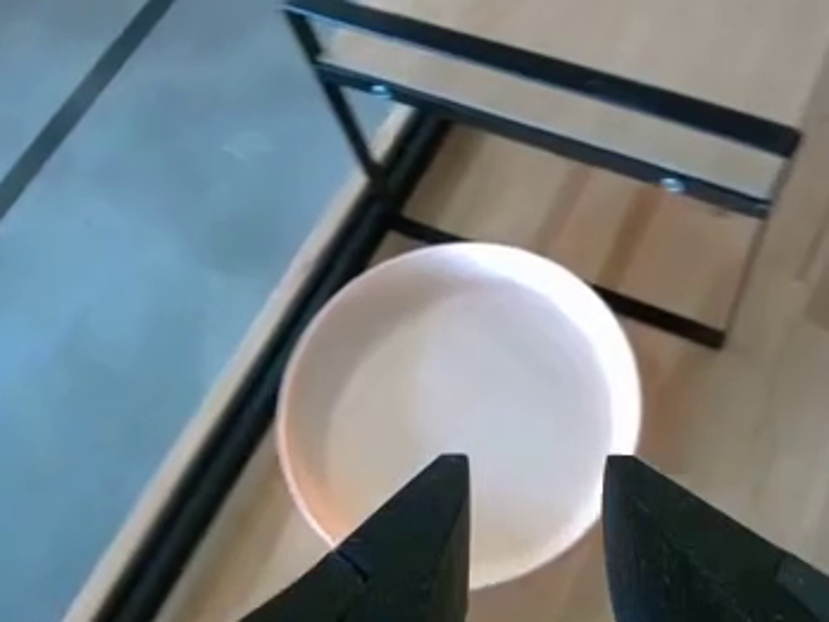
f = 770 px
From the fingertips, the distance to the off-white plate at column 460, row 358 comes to thirty-two centimetres.
